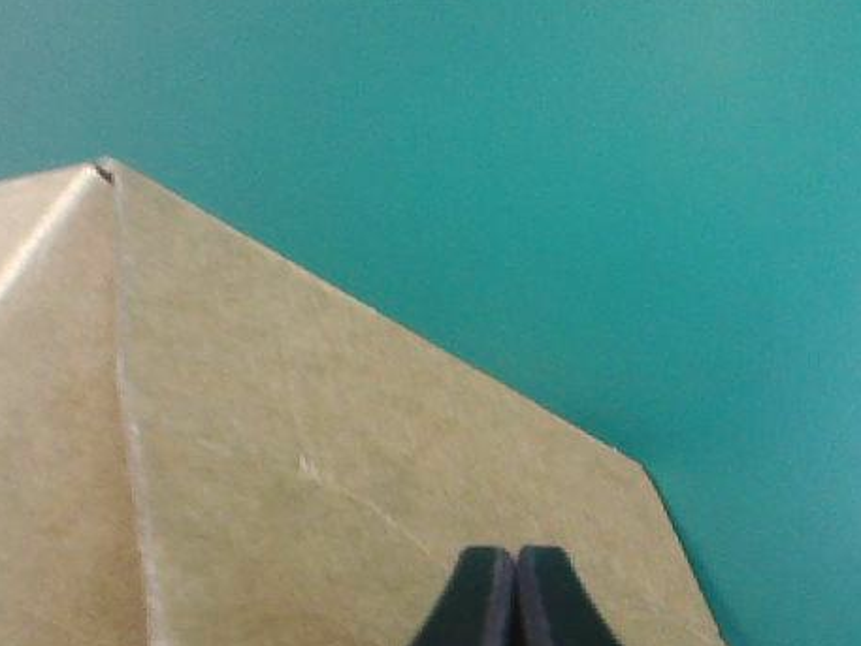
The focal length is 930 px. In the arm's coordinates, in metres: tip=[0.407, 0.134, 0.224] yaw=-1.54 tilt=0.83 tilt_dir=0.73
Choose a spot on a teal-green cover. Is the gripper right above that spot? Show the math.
Teal-green cover: pixel (765, 215)
Going straight down, the gripper lands at: (830, 612)
Error right in the picture ≈ -0.011 m
Error up in the picture ≈ 0.110 m
Picture right, in the arm's axes = (cos(yaw), sin(yaw)) = (cos(-1.54), sin(-1.54)) = (0.031, -1.000)
Picture up, in the arm's axes = (-sin(yaw), cos(yaw)) = (1.000, 0.031)
Move = error right × picture right + error up × picture up = -0.011 × (0.031, -1.000) + 0.110 × (1.000, 0.031) = (0.110, 0.014) m
Goal = tip + move = (0.407, 0.134) + (0.110, 0.014) = (0.517, 0.148) m
Length of the move = √(0.110² + 0.014²) = 0.111 m
Lined up (within 0.02 m)? 0.111 ≥ 0.02, so no
